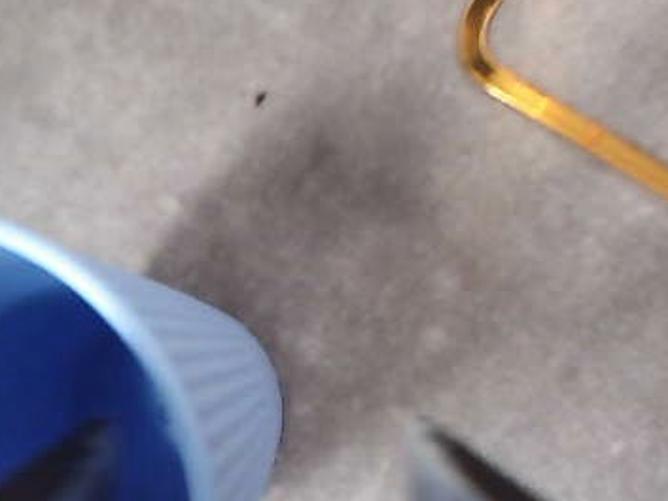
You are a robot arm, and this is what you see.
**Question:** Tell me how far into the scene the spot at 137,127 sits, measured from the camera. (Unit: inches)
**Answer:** 8.3 in

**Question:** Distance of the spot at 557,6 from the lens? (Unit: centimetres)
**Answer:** 19.9 cm

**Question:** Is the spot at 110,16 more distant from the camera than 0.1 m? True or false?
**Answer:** true

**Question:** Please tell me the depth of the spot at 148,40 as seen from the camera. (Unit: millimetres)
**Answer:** 211 mm

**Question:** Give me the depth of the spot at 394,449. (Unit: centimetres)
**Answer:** 19.8 cm

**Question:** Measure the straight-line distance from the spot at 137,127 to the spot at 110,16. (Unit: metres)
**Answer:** 0.029 m

